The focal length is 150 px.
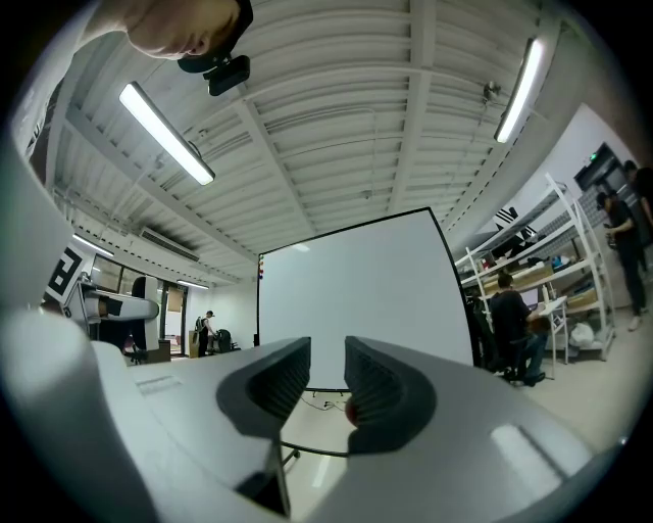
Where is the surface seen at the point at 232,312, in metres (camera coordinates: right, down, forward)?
(-3.056, 1.671, 4.334)

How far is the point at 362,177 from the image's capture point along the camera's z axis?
2.034 metres

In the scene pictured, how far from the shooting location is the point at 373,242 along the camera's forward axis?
84.9 cm

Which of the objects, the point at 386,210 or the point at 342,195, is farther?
the point at 386,210

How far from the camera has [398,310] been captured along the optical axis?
0.690m

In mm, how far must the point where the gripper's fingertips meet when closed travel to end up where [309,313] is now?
775

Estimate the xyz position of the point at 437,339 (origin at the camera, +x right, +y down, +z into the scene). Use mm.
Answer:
(509, 371, 580)

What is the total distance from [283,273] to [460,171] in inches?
122.62

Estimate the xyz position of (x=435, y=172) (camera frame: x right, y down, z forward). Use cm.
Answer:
(169.8, -138.7, 194.9)

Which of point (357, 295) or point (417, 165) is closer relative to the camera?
point (357, 295)

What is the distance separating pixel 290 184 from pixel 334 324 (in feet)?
5.943

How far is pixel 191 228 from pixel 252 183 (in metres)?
1.741

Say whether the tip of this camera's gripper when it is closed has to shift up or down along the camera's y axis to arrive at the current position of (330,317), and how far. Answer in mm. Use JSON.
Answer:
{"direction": "down", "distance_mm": 252}

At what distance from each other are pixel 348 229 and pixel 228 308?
5152 mm

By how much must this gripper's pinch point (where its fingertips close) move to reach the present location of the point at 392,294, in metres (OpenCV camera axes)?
(0.329, 0.120, 0.617)

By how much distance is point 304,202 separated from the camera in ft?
7.888

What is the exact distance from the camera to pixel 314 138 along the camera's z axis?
143.3cm

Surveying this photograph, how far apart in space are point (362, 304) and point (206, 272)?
490.1 centimetres

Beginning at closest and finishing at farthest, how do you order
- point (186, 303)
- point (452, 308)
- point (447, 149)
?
point (452, 308) → point (447, 149) → point (186, 303)

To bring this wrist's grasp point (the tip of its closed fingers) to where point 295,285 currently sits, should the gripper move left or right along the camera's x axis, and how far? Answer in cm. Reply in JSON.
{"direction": "left", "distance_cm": 19.1}

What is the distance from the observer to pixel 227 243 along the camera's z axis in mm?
2900

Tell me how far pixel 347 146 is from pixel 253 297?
14.828 feet

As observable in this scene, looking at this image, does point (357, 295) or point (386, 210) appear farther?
point (386, 210)

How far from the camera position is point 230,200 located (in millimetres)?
2044

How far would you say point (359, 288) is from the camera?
79.1cm

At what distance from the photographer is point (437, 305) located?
63.1 cm

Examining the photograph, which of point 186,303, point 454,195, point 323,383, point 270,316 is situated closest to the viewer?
point 323,383
